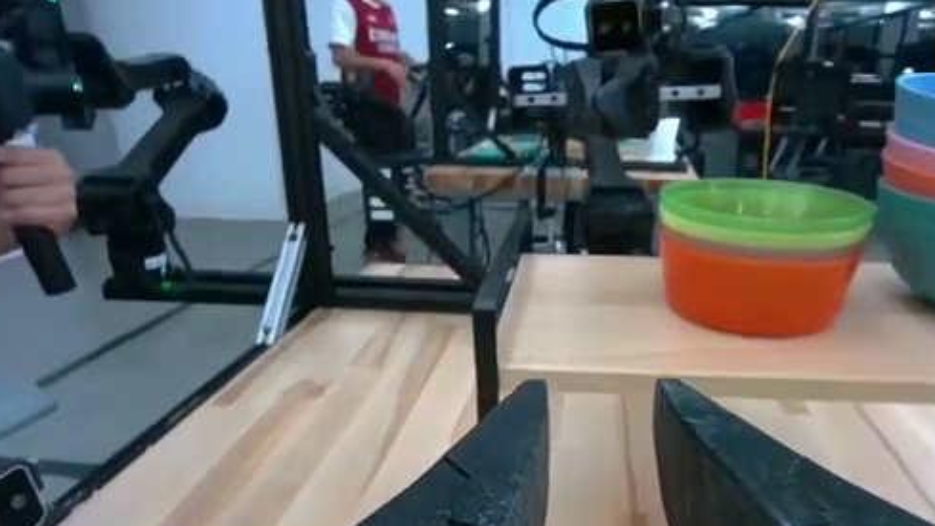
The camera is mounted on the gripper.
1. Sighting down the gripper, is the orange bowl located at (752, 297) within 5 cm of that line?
no
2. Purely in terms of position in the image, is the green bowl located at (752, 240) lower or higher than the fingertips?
In the image, the green bowl located at (752, 240) appears higher than the fingertips.
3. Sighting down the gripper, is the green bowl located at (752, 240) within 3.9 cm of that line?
no
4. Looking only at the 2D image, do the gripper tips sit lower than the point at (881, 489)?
No.
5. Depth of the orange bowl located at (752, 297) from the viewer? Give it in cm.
The z-distance from the camera to the orange bowl located at (752, 297) is 33.0 cm.
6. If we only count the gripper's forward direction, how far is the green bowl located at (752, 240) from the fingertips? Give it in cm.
The approach depth from the fingertips to the green bowl located at (752, 240) is about 21.9 cm.
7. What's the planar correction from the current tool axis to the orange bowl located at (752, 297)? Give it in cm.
The sideways and vertical offset from the gripper's axis to the orange bowl located at (752, 297) is 9.5 cm to the right and 5.3 cm down.
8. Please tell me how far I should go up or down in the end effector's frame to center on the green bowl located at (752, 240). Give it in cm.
The TCP, moving up or down in the gripper's own frame to center on the green bowl located at (752, 240), needs to go 2.3 cm down.
